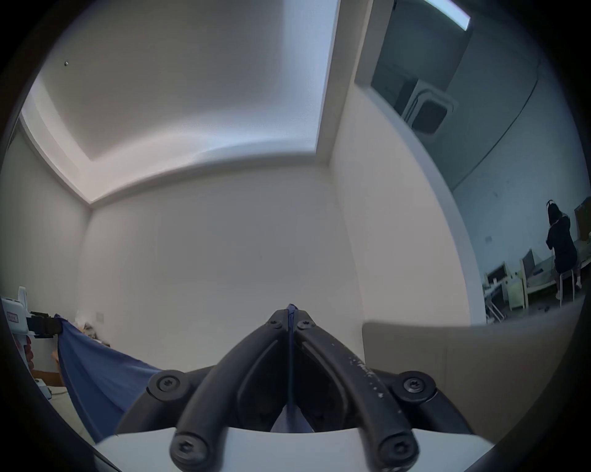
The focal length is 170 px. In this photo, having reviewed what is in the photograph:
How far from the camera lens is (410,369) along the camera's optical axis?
0.448 metres

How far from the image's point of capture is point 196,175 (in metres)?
1.455

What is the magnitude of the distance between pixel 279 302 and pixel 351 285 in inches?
19.84

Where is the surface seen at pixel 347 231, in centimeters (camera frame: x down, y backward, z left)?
(-4.0, -131.4, -40.1)

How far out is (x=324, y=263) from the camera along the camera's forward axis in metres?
1.218

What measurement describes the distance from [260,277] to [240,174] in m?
0.977

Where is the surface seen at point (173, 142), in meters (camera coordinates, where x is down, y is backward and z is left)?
(-0.993, -1.369, 1.292)

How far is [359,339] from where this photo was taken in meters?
1.003

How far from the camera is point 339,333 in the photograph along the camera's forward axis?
1025mm

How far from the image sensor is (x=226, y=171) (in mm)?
1492

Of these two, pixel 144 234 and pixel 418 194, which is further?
pixel 144 234

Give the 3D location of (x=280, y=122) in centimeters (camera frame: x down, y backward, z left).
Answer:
(-111.8, -146.8, 15.0)

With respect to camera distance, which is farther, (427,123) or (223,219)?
(427,123)

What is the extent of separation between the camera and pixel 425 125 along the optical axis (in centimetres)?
204.2

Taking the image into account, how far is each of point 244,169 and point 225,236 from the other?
68.5cm

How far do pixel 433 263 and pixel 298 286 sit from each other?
852 mm

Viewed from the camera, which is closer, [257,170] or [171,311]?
[171,311]

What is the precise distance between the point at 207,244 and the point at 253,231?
374mm

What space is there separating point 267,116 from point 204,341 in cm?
194.3

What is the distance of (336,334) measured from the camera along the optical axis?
1022 millimetres

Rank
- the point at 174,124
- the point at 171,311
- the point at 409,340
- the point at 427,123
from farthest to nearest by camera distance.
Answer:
1. the point at 427,123
2. the point at 174,124
3. the point at 171,311
4. the point at 409,340

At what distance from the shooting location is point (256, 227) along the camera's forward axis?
4.304 feet

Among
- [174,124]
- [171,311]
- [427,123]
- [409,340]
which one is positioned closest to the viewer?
[409,340]
